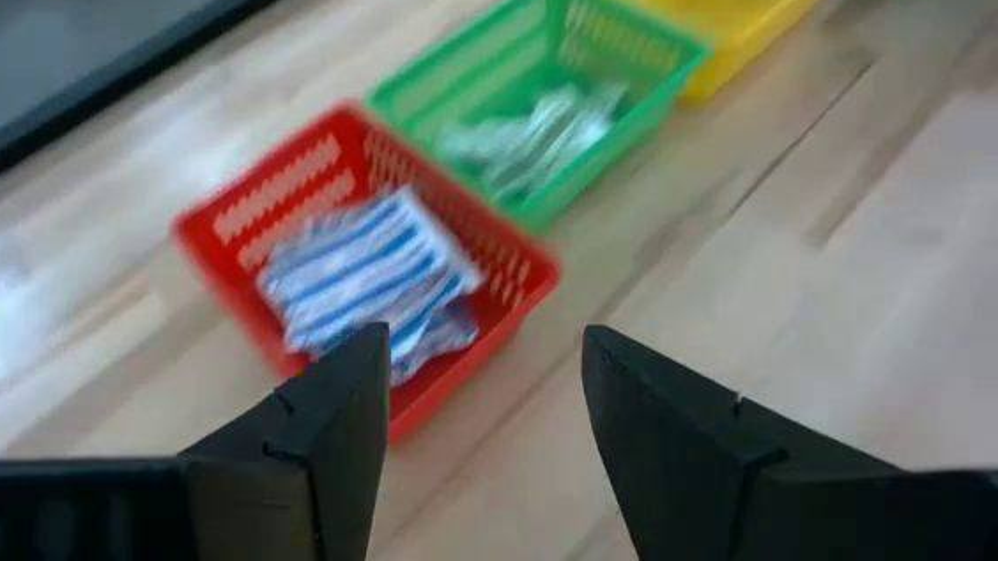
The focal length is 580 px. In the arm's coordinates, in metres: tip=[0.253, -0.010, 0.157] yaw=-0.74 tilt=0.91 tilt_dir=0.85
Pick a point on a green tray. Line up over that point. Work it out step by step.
Green tray: at (560, 38)
Spot straight below the gripper: (470, 493)
Offset right in the image ≈ 0.065 m
Offset up in the image ≈ 0.270 m
Image right, in the arm's axes = (cos(yaw), sin(yaw)) = (cos(-0.74), sin(-0.74)) = (0.738, -0.674)
Image up, in the arm's axes = (-sin(yaw), cos(yaw)) = (0.674, 0.738)
Move = offset right × image right + offset up × image up = 0.065 × (0.738, -0.674) + 0.270 × (0.674, 0.738) = (0.230, 0.155) m
Goal = tip + move = (0.253, -0.010) + (0.230, 0.155) = (0.483, 0.145) m
Distance to move = √(0.230² + 0.155²) = 0.277 m
Already lined up (within 0.02 m)? 0.277 ≥ 0.02, so no
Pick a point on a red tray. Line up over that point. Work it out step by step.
Red tray: at (344, 161)
Spot straight below the gripper: (470, 493)
Offset right in the image ≈ -0.065 m
Offset up in the image ≈ 0.168 m
Image right, in the arm's axes = (cos(yaw), sin(yaw)) = (cos(-0.74), sin(-0.74)) = (0.738, -0.674)
Image up, in the arm's axes = (-sin(yaw), cos(yaw)) = (0.674, 0.738)
Move = offset right × image right + offset up × image up = -0.065 × (0.738, -0.674) + 0.168 × (0.674, 0.738) = (0.065, 0.168) m
Goal = tip + move = (0.253, -0.010) + (0.065, 0.168) = (0.318, 0.158) m
Distance to move = √(0.065² + 0.168²) = 0.180 m
Already lined up (within 0.02 m)? 0.180 ≥ 0.02, so no
